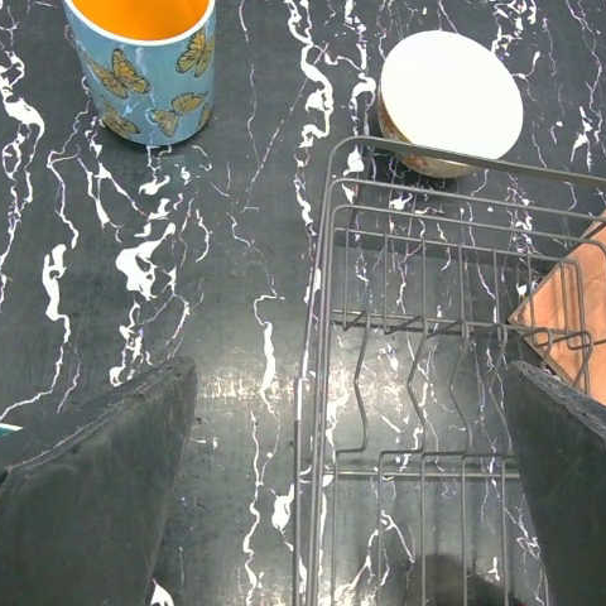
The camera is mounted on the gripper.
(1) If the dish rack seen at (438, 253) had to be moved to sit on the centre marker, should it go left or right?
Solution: left
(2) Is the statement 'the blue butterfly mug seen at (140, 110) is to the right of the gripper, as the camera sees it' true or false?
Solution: false
